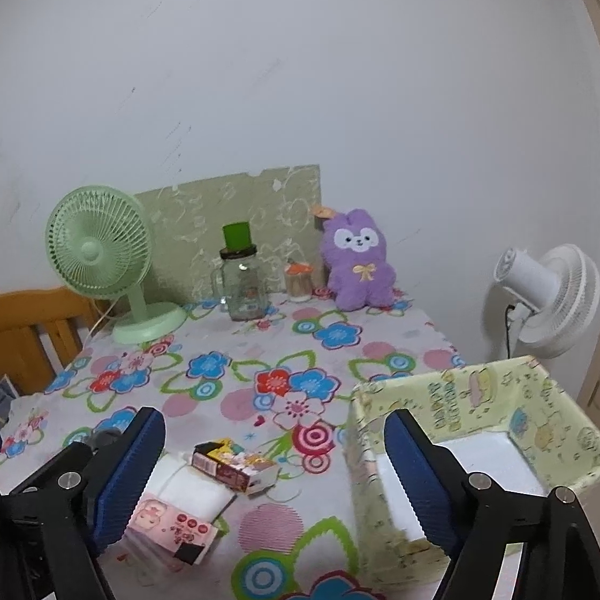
Need depth of the white floor fan from the camera.
A. 0.384m
B. 0.562m
B.
What distance separates the purple plush rabbit near (357, 261) from the snack pack near (237, 467)?
A. 0.462m
B. 0.185m
C. 0.293m
D. 0.730m
A.
What's the distance from my viewpoint to the snack pack?
A. 0.181m
B. 0.274m
B.
